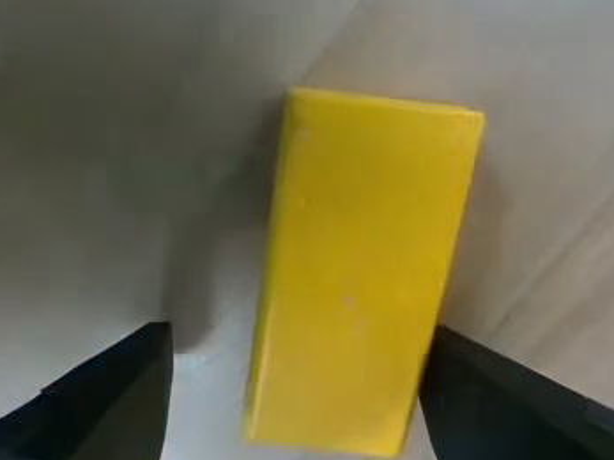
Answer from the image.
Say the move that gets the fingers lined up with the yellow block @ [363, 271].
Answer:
right by 8 millimeters, up by 22 millimeters
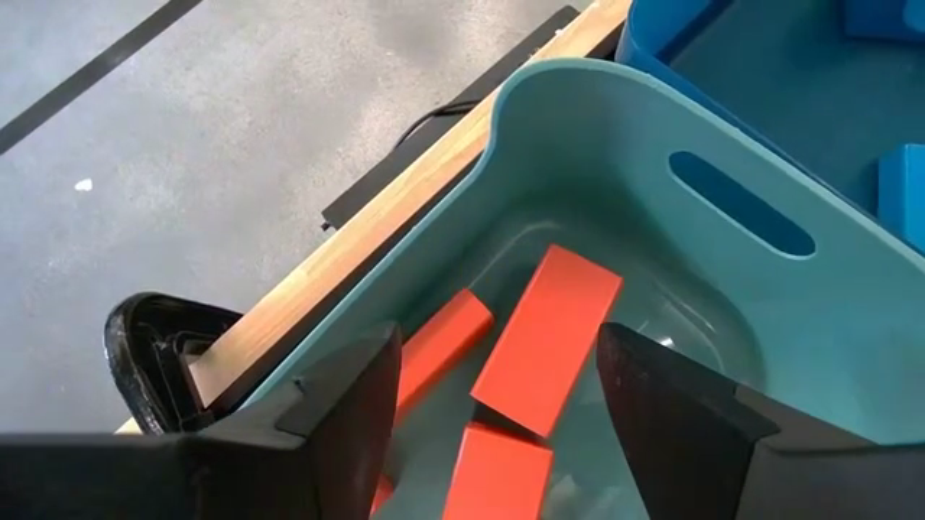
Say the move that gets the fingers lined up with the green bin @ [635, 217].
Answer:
right by 54 millimeters, up by 12 millimeters
